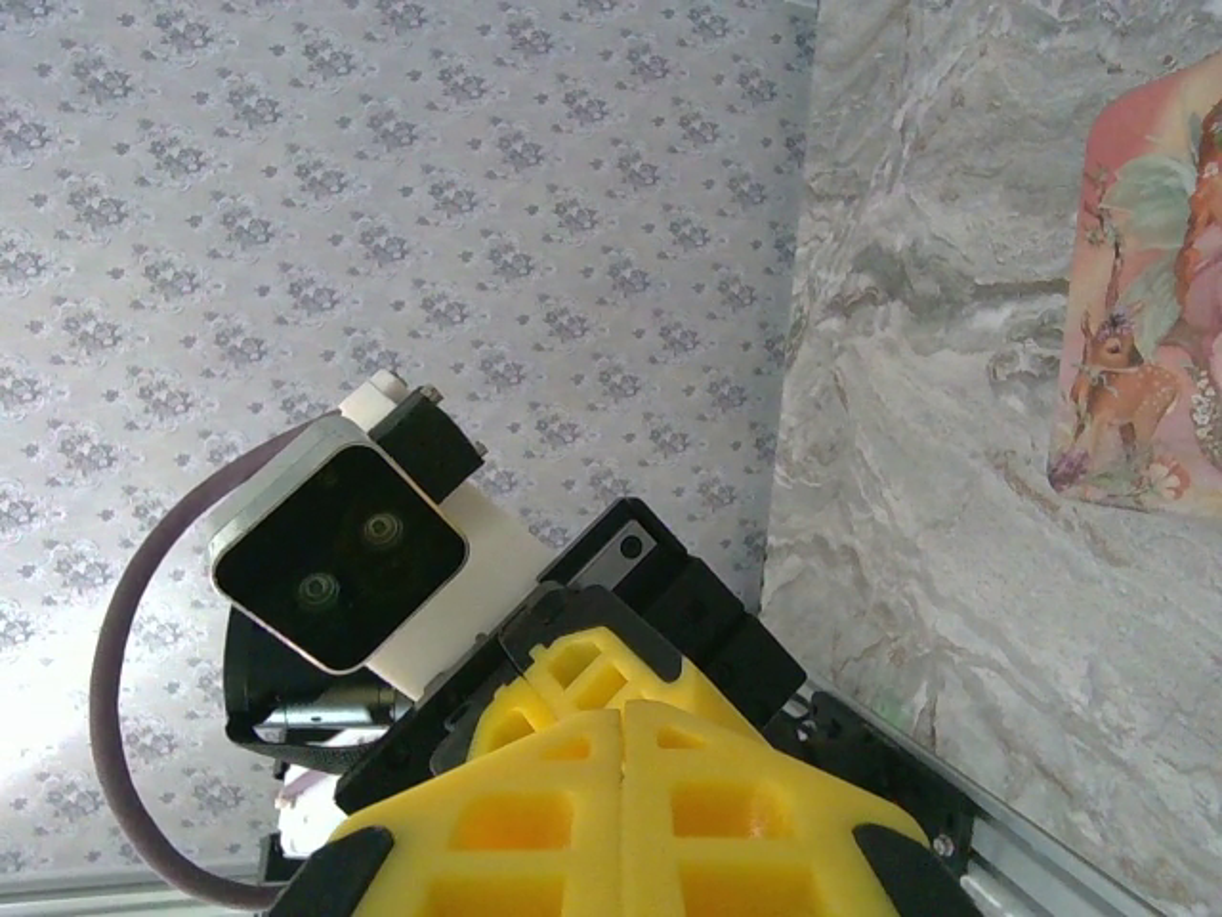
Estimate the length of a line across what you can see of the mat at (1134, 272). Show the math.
True size ≈ 17.8 cm
Opposite edges: (1134, 90), (1134, 507)
Size in the image = 507 − 90 = 417 px
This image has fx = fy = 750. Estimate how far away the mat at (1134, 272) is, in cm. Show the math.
Distance = focal length × true size ÷ size in the image = 750 × 17.8 ÷ 417 = 32.0 cm
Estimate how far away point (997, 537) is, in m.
0.486
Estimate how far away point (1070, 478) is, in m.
0.332
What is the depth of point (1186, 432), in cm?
28.5
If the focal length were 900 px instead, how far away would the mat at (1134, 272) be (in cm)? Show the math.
Distance = focal length × true size ÷ size in the image = 900 × 17.8 ÷ 417 = 38.4 cm
